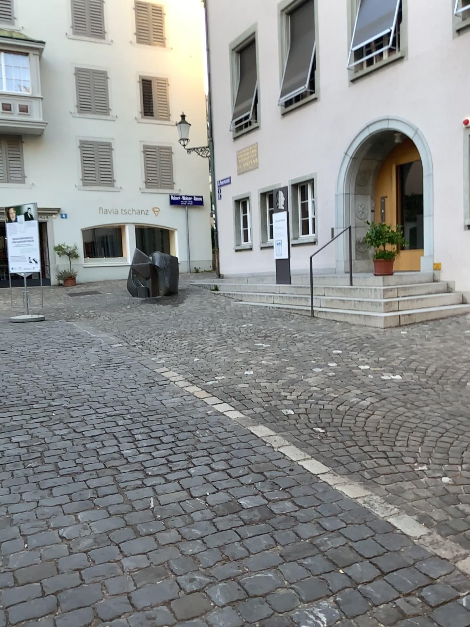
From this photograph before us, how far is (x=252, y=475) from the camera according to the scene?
10.2 ft

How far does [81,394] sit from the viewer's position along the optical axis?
4.78 meters

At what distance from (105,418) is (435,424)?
8.31 feet

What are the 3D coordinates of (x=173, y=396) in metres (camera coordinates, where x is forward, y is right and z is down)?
(4.70, -0.54, 0.81)

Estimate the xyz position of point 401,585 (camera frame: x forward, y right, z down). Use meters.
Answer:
(2.09, 0.67, 1.12)

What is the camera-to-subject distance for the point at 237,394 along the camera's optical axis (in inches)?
183

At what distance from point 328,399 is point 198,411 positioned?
1.11 meters

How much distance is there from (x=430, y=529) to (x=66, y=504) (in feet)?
6.08

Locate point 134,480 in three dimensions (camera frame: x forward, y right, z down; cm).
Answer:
(300, -57, 100)

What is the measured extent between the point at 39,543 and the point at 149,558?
53 centimetres

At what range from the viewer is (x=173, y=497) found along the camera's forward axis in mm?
2812

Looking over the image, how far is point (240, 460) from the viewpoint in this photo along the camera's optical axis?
331 cm

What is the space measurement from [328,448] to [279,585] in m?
1.52

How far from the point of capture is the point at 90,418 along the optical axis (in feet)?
13.4

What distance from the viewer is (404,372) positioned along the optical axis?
16.2 ft

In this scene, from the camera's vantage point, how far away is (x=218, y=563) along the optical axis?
2.23 metres

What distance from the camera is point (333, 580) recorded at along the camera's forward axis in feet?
6.94

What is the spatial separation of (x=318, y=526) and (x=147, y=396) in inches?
98.4
